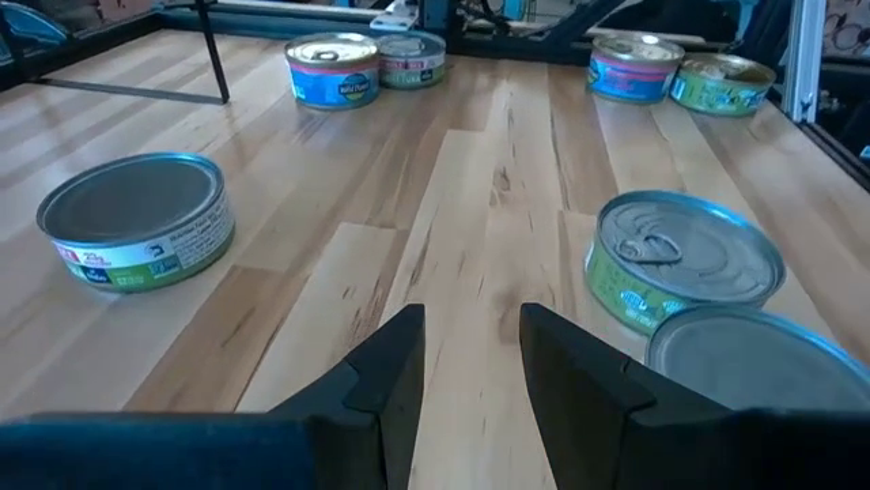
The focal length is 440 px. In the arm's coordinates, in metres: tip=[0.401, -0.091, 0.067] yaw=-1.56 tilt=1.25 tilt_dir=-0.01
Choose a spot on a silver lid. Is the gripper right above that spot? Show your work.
Silver lid: at (133, 198)
Going straight down, the gripper lands at: (457, 473)
Error right in the image ≈ -0.169 m
Error up in the image ≈ 0.123 m
Image right, in the arm's axes = (cos(yaw), sin(yaw)) = (cos(-1.56), sin(-1.56)) = (0.011, -1.000)
Image up, in the arm's axes = (-sin(yaw), cos(yaw)) = (1.000, 0.011)
Move = error right × image right + error up × image up = -0.169 × (0.011, -1.000) + 0.123 × (1.000, 0.011) = (0.121, 0.170) m
Target = tip + move = (0.401, -0.091) + (0.121, 0.170) = (0.522, 0.079) m
Length of the move = √(0.121² + 0.170²) = 0.209 m
Lined up (within 0.02 m)? 0.209 ≥ 0.02, so no
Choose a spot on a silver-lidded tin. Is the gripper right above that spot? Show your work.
Silver-lidded tin: at (331, 59)
Going straight down, the gripper lands at: (457, 473)
Error right in the image ≈ -0.101 m
Error up in the image ≈ 0.322 m
Image right, in the arm's axes = (cos(yaw), sin(yaw)) = (cos(-1.56), sin(-1.56)) = (0.011, -1.000)
Image up, in the arm's axes = (-sin(yaw), cos(yaw)) = (1.000, 0.011)
Move = error right × image right + error up × image up = -0.101 × (0.011, -1.000) + 0.322 × (1.000, 0.011) = (0.321, 0.105) m
Target = tip + move = (0.401, -0.091) + (0.321, 0.105) = (0.722, 0.014) m
Length of the move = √(0.321² + 0.105²) = 0.338 m
Lined up (within 0.02 m)? 0.338 ≥ 0.02, so no
